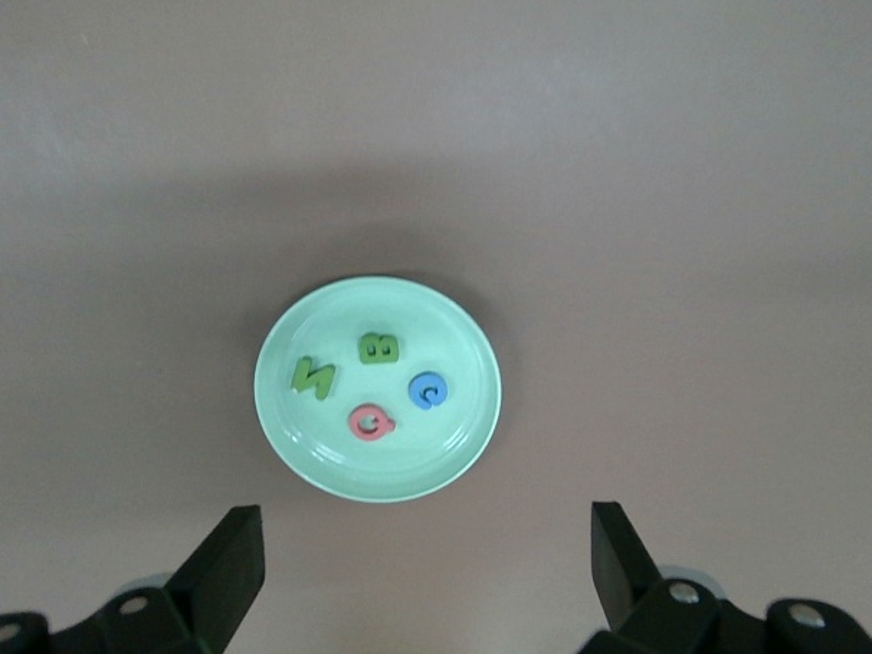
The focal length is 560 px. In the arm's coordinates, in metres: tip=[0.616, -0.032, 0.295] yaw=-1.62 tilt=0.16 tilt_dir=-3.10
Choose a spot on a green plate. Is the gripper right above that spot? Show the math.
Green plate: pixel (379, 383)
Spot straight below the gripper: (440, 283)
Error right in the picture ≈ -0.054 m
Error up in the picture ≈ -0.085 m
Picture right, in the arm's axes = (cos(yaw), sin(yaw)) = (cos(-1.62), sin(-1.62)) = (-0.049, -0.999)
Picture up, in the arm's axes = (-sin(yaw), cos(yaw)) = (0.999, -0.049)
Move = error right · picture right + error up · picture up = -0.054 · (-0.049, -0.999) + (-0.085) · (0.999, -0.049) = (-0.082, 0.058) m
New position = tip + move = (0.616, -0.032) + (-0.082, 0.058) = (0.534, 0.026) m
Length of the move = √((-0.082)² + 0.058²) = 0.100 m
Lined up (within 0.02 m)? 0.100 ≥ 0.02, so no
